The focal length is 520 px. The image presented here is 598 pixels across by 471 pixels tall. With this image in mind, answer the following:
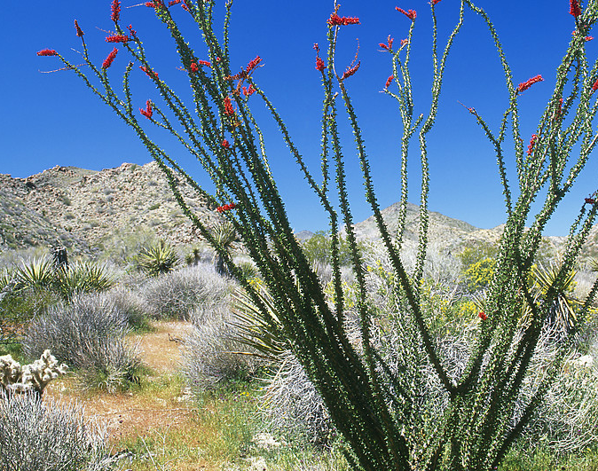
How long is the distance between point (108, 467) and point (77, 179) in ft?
177

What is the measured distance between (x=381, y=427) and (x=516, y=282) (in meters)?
1.28

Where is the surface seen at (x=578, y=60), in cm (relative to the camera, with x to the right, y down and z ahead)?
(164, -102, 277)

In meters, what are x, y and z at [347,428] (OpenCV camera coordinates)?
(0.33, 1.21, 3.51)

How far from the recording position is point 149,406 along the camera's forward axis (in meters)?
8.23

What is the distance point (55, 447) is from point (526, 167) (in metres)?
4.38

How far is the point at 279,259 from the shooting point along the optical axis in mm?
3477

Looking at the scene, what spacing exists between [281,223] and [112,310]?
8.63m

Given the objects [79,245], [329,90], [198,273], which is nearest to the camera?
[329,90]

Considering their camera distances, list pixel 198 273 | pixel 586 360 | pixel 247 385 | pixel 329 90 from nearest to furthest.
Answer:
1. pixel 329 90
2. pixel 586 360
3. pixel 247 385
4. pixel 198 273

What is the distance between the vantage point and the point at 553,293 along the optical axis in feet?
10.5

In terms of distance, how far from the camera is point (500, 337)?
336cm

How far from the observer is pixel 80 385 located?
9217 millimetres

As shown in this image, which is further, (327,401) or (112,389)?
(112,389)

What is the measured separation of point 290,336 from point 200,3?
6.80 feet

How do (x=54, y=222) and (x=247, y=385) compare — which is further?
(x=54, y=222)

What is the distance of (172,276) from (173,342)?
4460mm

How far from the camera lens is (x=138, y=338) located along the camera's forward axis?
1320cm

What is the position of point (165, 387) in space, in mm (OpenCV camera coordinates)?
(-2117, 2400, 9219)

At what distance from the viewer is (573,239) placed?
333 cm

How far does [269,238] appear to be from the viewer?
331 centimetres

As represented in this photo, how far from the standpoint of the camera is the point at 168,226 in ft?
142

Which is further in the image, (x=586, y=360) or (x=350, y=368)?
(x=586, y=360)
